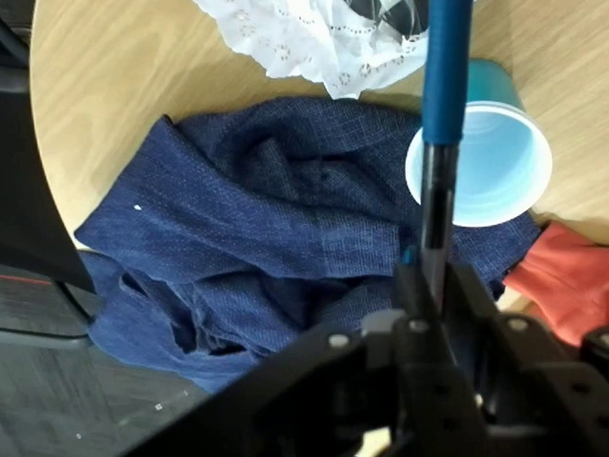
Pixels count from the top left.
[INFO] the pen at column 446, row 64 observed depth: 0.151 metres
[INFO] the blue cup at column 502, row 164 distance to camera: 0.438 metres
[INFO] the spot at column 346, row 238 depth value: 0.542 metres
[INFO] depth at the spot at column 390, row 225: 0.537 metres
